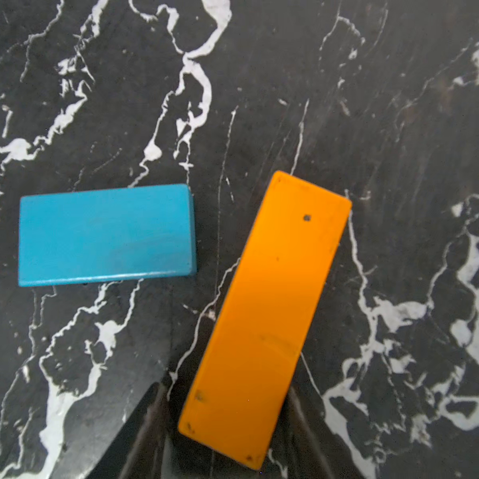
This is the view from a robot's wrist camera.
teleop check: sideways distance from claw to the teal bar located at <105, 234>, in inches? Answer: Left by 1.6 inches.
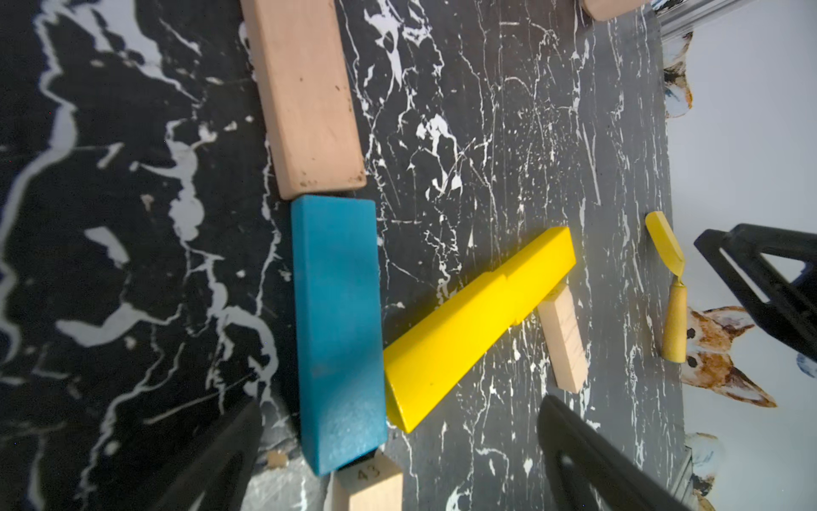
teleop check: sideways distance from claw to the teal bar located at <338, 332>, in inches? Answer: Left by 0.9 inches.
